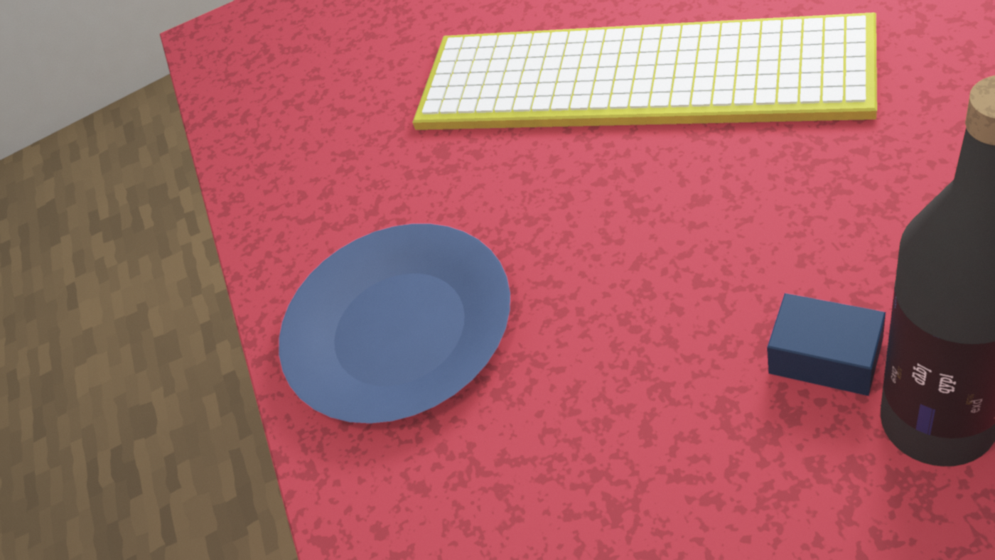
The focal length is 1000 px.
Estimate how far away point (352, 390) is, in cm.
81.7
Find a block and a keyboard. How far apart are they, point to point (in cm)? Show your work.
Block: at (826, 343), depth ≈ 70.7 cm
Keyboard: at (657, 74), depth ≈ 94.7 cm
Difference in the image plane ≈ 25.3 cm
Depth difference = 94.7 - 70.7 = 24.0 cm
Total distance = √(difference in the image plane² + depth difference²) = √(25.3² + 24.0²) = 34.9 cm
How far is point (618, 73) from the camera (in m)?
0.961
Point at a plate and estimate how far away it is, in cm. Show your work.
Pixel: (394, 322)
Edge pixels: (286, 377), (503, 268)
Span in the image = √((503 - 286)² + (377 - 268)²) = 243 px
True span ≈ 20.2 cm
Depth = focal length · true span / span in the image = 1000 · 20.2 / 243 = 83.1 cm
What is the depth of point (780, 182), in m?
0.854
